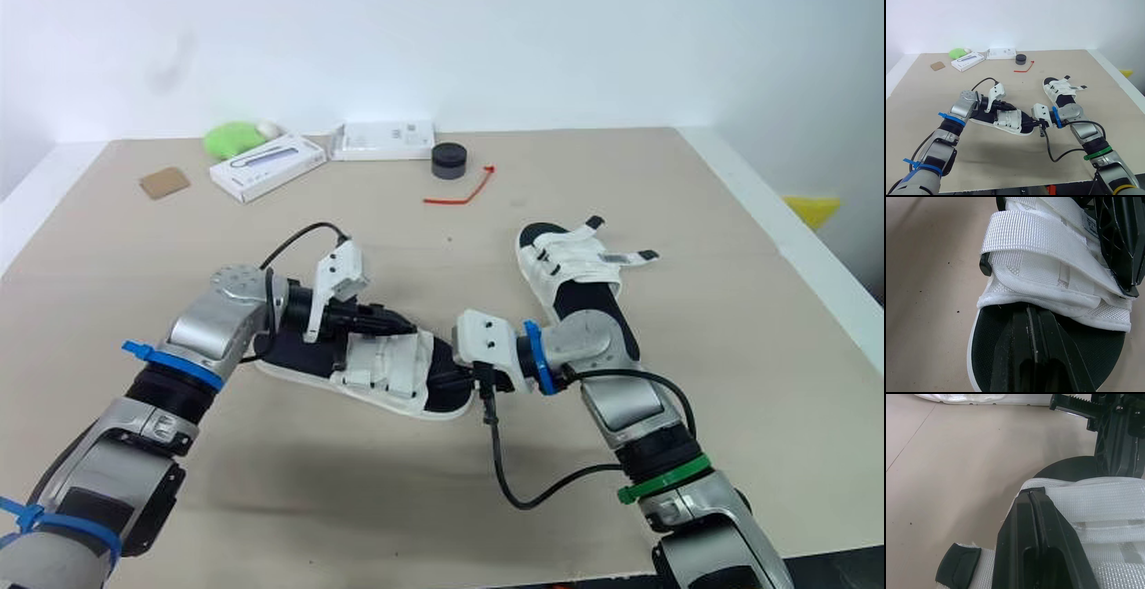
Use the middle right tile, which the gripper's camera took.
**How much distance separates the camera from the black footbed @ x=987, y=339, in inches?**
3.4 in

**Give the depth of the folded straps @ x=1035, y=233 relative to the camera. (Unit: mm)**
74 mm

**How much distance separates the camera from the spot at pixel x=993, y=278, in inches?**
3.3 in

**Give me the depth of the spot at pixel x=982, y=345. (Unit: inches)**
3.4 in

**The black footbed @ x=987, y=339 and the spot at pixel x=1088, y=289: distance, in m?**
0.063 m

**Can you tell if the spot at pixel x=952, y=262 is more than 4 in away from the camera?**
Yes

